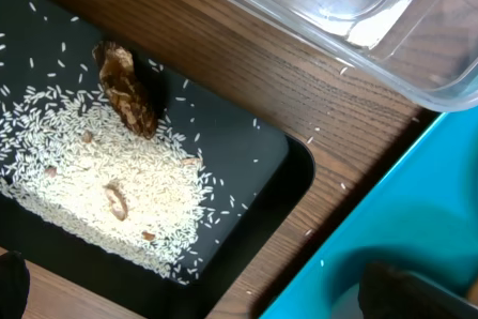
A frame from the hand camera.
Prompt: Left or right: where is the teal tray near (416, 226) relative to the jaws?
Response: Right, judging by the image.

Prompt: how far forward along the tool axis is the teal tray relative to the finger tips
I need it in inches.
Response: Still 5.7 inches.

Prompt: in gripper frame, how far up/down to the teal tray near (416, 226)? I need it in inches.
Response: It's 3.9 inches down.

